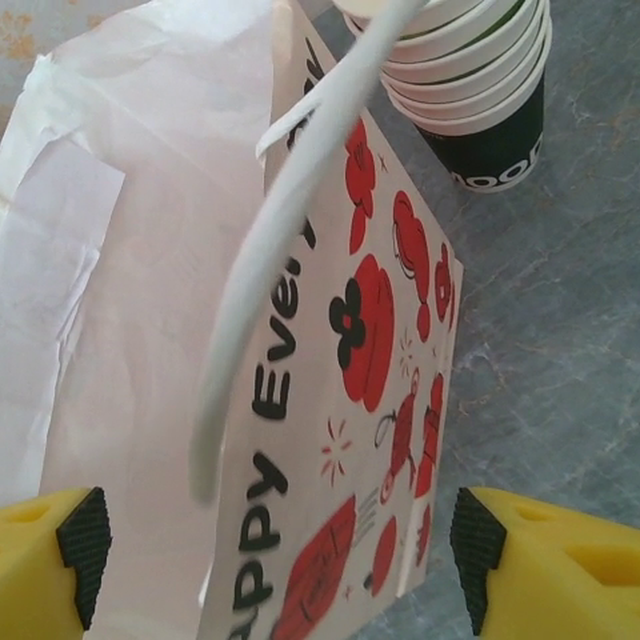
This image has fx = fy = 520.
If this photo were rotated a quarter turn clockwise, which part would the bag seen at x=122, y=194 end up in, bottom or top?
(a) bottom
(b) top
(b)

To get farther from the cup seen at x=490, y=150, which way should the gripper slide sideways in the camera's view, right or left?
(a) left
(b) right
(a)

